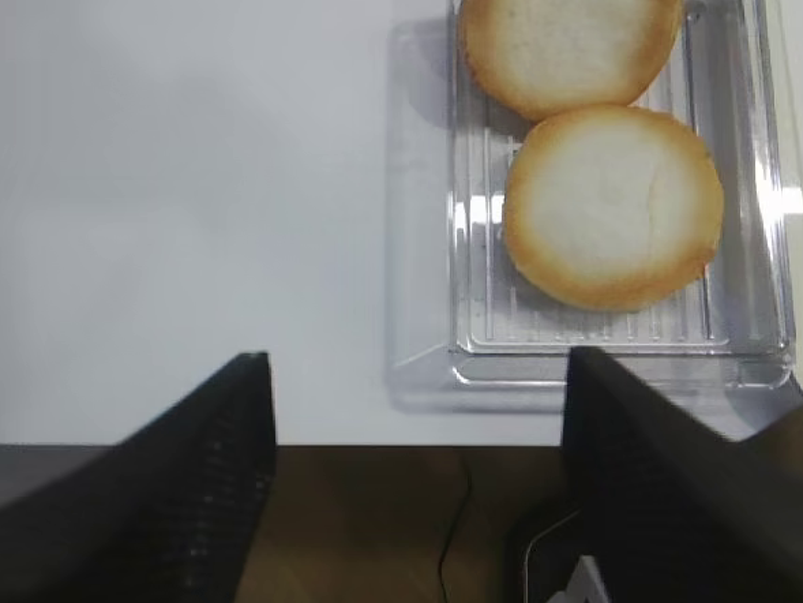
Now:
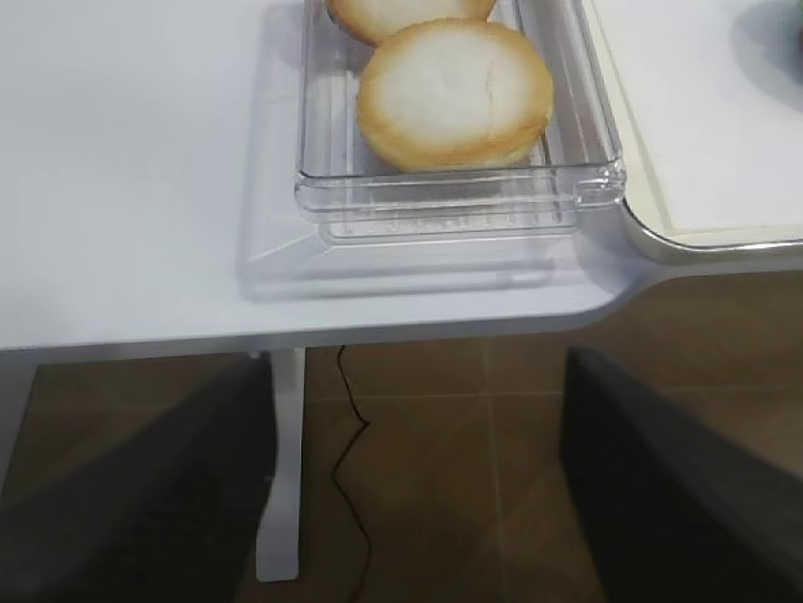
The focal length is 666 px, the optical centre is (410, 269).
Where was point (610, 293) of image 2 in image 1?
[753, 428]
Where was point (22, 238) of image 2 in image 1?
[187, 328]
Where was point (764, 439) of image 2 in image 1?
out of view
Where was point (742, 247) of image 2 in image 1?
out of view
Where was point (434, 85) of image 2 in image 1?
[588, 200]
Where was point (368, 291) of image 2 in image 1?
[510, 409]
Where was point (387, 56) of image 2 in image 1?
[538, 155]
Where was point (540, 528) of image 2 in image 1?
hidden
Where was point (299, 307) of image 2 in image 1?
[445, 422]
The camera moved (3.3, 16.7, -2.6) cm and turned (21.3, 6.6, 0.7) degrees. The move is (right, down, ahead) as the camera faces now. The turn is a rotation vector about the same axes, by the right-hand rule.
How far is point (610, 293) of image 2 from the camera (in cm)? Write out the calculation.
In image 1: (753, 428)
Lens distortion: small
Without the rotation = (753, 428) rotated by (-21.3, -6.6, -0.7) degrees = (714, 707)
Shift in y = 707 − 293 = 414 px
Pixels from centre = 707 − 269 = 438 px
Depth = (focal length × move down − pixels from centre × move ahead) / shift = (666 × 16.7 − 438 × (-2.6)) / 414 = (11122.2 − (-1138.8)) / 414 = 12261 / 414 = 29.6 cm
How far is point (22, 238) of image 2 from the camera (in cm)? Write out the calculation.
In image 1: (187, 328)
Lens distortion: small
Without the rotation = (187, 328) rotated by (-21.3, -6.6, -0.7) degrees = (67, 614)
Shift in y = 614 − 238 = 376 px
Pixels from centre = 614 − 269 = 345 px
Depth = (focal length × move down − pixels from centre × move ahead) / shift = (666 × 16.7 − 345 × (-2.6)) / 376 = (11122.2 − (-897)) / 376 = 12019.2 / 376 = 32.0 cm
